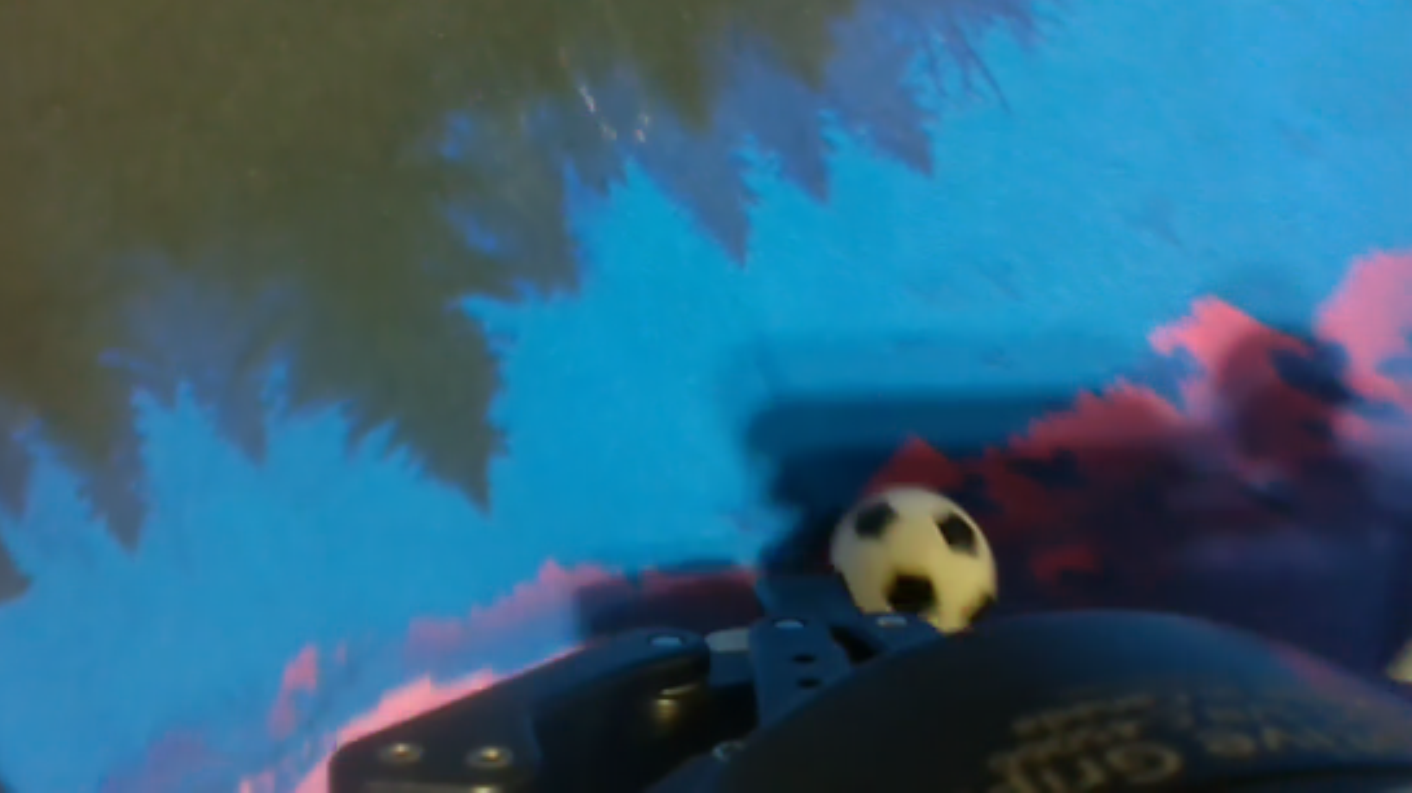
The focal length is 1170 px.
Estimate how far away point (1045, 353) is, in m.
0.282
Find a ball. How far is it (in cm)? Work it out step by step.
Position in the image: (910, 550)
Edges: (833, 534), (996, 576)
Size in the image = √((996 - 833)² + (576 - 534)²) = 168 px
True size ≈ 3.6 cm
Distance = focal length × true size / size in the image = 1170 × 3.6 / 168 = 25.1 cm
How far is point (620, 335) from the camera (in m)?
0.288
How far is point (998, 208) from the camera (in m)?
0.281
